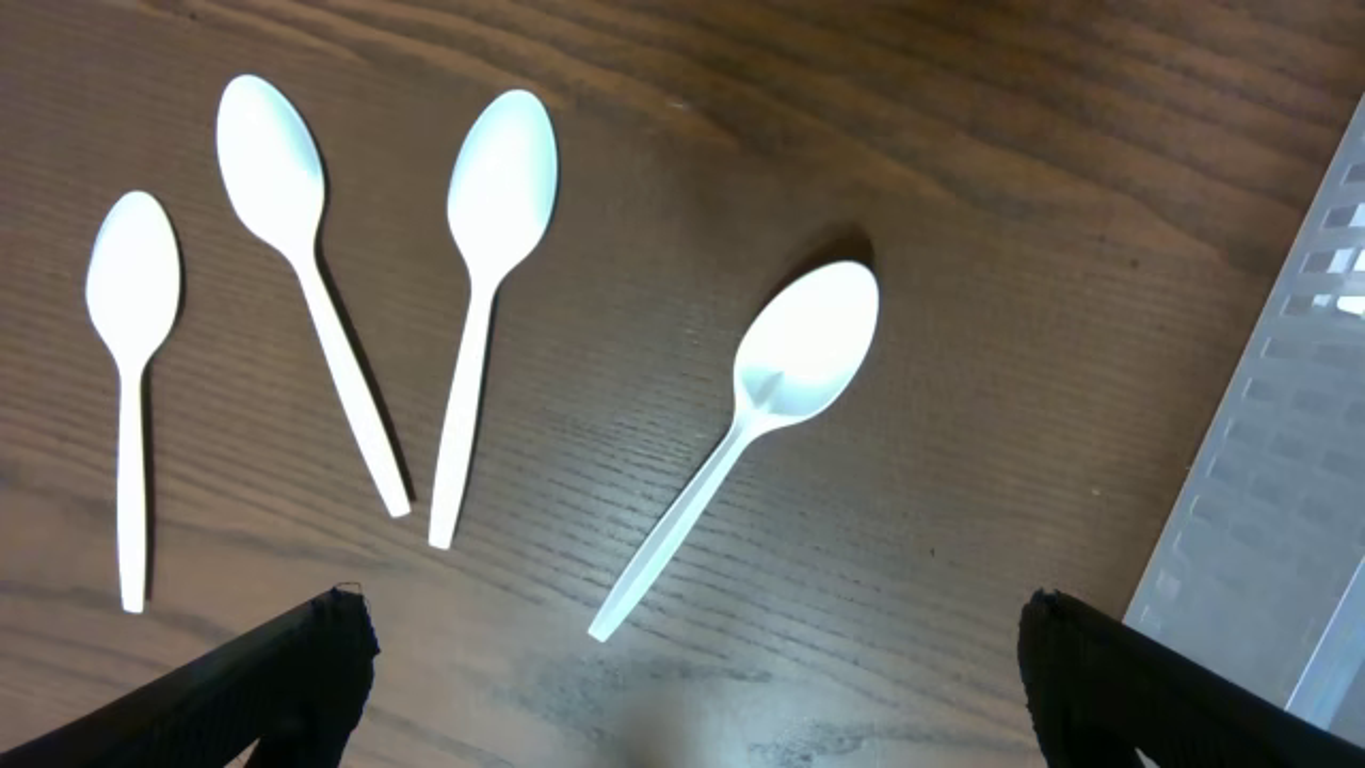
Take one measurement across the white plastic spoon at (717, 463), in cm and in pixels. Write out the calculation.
True size ≈ 16.8 cm
Edges: (591, 632), (865, 267)
Size in pixels = √((865 − 591)² + (632 − 267)²) = 456 px
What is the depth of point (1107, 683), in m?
0.07
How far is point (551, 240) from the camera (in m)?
0.24
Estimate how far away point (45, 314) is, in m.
0.27
